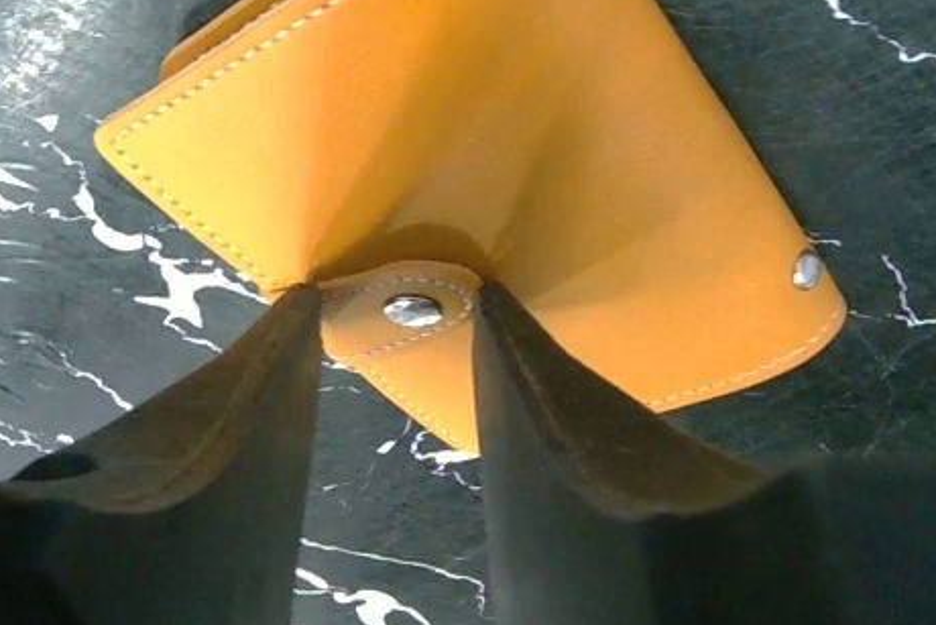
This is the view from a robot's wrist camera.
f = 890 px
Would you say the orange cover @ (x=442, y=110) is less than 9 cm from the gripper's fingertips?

yes

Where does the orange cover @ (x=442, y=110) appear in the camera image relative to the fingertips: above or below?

above

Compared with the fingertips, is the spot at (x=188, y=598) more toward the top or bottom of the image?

bottom

